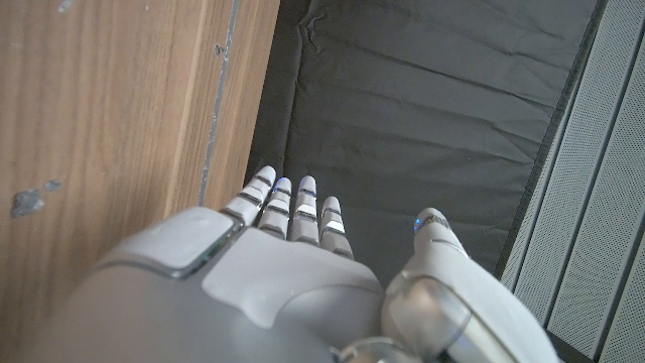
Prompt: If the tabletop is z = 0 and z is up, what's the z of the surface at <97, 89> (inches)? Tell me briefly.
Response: Its height is 0.0 inches.

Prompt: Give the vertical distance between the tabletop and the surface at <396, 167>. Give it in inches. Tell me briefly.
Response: It's 15.5 inches up.

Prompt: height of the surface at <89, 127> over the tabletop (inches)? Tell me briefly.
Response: Its height is 0.0 inches.

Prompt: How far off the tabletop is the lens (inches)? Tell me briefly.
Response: It's 5.0 inches up.

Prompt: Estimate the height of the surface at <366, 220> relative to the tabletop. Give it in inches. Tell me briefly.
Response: Its height is 13.8 inches.

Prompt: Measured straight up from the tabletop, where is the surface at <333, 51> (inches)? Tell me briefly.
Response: It's 6.0 inches up.

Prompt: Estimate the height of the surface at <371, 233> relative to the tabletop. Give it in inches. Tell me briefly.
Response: It's 14.8 inches up.

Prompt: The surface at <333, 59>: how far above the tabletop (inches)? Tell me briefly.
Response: It's 6.1 inches up.

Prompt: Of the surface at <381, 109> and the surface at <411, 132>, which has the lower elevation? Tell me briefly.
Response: The surface at <381, 109> is lower.

